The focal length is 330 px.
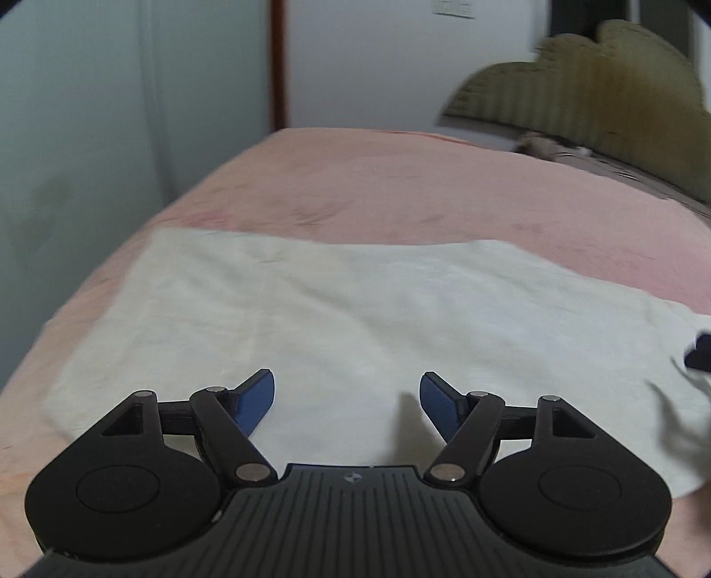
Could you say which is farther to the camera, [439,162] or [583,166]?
[583,166]

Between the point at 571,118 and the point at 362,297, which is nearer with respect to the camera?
the point at 362,297

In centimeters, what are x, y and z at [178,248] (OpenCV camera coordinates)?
(-15.1, -4.6, 26.0)

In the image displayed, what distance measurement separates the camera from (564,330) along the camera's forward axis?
0.216m

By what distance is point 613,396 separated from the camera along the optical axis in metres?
0.169

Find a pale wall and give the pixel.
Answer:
(89, 134)

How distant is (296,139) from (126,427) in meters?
0.587

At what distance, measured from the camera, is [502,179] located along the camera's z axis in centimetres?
46.8

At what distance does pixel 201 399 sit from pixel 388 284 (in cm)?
17.8

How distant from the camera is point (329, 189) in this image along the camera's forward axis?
1.248ft

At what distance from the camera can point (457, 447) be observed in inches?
2.82

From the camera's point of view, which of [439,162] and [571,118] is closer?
[439,162]

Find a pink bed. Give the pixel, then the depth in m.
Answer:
[378,187], 0.392 m

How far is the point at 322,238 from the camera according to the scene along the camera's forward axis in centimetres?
29.4

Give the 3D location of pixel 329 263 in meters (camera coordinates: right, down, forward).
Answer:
(-0.018, -0.030, 0.265)

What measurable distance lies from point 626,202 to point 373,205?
0.576m

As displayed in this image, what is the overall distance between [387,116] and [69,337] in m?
1.497

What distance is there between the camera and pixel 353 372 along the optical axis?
7.46 inches

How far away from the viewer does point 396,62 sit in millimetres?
1175
